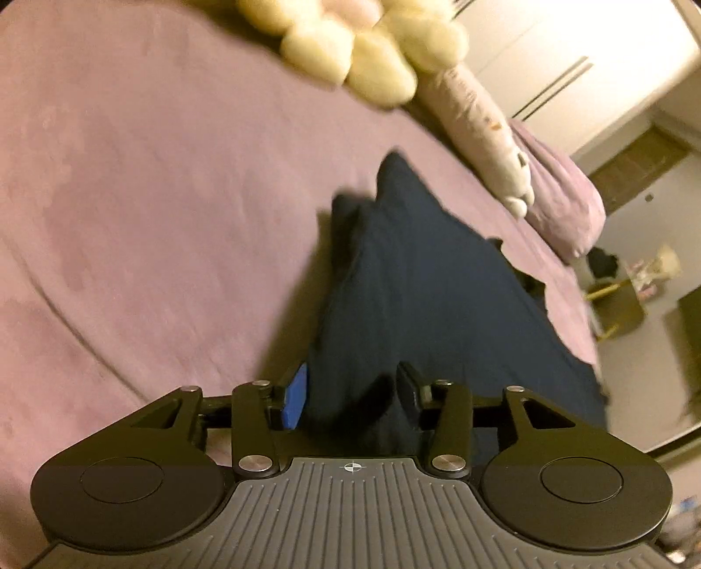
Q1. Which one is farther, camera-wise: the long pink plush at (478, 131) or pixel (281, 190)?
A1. Probably the long pink plush at (478, 131).

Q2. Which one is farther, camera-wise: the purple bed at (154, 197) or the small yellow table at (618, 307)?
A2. Probably the small yellow table.

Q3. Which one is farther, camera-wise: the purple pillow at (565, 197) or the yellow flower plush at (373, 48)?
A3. Probably the purple pillow.

